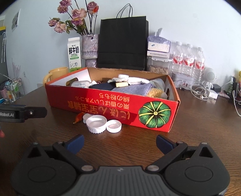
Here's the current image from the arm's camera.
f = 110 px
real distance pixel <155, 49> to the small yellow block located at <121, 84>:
28.6 centimeters
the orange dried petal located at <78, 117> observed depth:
23.5 centimeters
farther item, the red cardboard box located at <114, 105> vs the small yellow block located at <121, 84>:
the small yellow block
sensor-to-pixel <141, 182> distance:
4.5 centimeters
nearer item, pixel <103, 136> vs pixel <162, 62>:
pixel <103, 136>
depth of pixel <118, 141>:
18.9 centimeters
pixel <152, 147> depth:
17.8 centimeters
